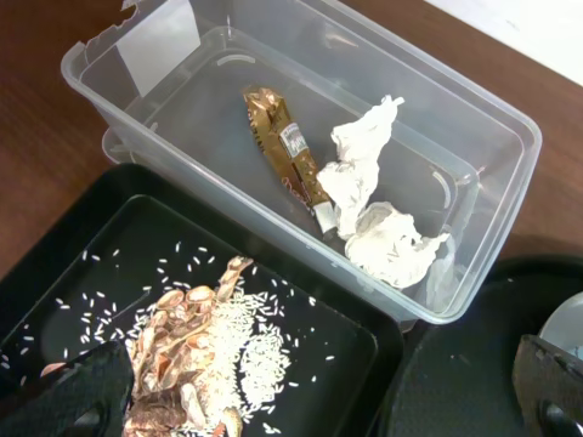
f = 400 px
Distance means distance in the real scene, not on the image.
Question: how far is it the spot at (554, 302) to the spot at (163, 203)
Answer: 0.367 m

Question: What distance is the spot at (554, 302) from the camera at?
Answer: 0.346 m

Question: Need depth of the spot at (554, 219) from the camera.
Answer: 0.383 m

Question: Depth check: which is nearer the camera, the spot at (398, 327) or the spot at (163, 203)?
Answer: the spot at (398, 327)

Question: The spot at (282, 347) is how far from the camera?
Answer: 0.318 m

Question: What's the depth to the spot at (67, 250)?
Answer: 0.323 m

